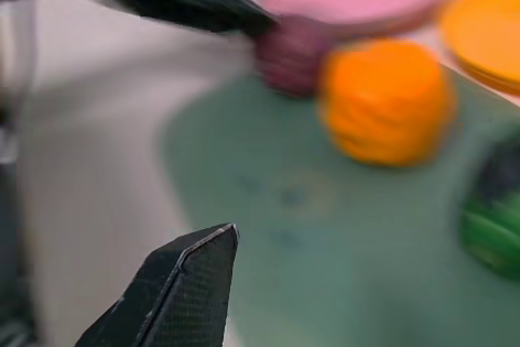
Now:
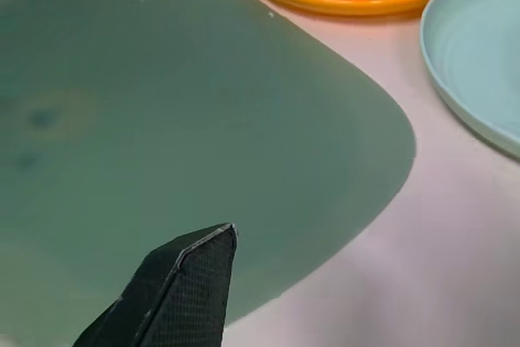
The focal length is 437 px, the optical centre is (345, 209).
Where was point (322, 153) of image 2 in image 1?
out of view
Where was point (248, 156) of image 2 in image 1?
hidden
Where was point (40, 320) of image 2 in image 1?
out of view
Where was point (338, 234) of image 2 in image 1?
out of view
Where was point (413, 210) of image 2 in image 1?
out of view
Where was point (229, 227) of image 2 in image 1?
on the gripper
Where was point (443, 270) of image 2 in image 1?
out of view
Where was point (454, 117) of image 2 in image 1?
out of view
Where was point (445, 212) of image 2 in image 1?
out of view
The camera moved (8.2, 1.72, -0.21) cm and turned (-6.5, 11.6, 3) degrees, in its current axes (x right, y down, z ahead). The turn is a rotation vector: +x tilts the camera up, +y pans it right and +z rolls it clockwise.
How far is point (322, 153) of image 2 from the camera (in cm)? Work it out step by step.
Same point in image 1: out of view, so can't triangulate
Depth by eye ~ 21.6 cm
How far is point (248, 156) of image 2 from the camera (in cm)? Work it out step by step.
Same point in image 1: hidden, so can't triangulate
Depth by eye ~ 21.5 cm
